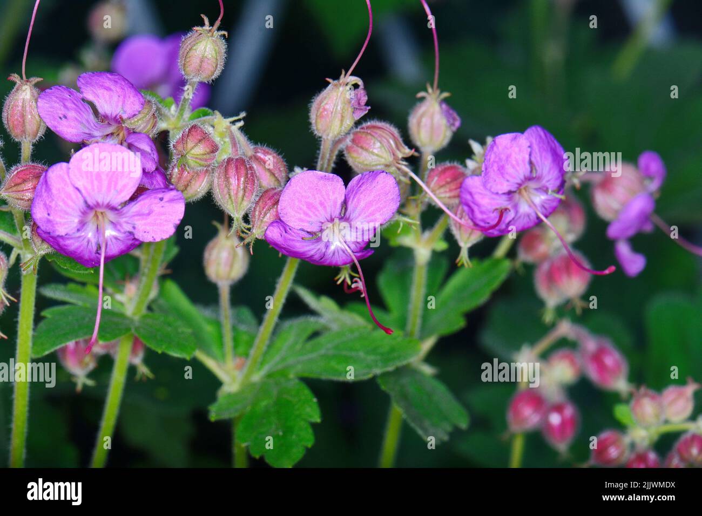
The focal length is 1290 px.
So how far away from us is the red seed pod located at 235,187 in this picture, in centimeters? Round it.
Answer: 22
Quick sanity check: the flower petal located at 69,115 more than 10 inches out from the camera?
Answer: no
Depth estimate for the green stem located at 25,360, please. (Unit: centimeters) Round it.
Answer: 23
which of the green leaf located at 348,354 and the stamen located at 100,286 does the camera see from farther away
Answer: green leaf
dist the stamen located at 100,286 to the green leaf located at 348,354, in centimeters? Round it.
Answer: 5
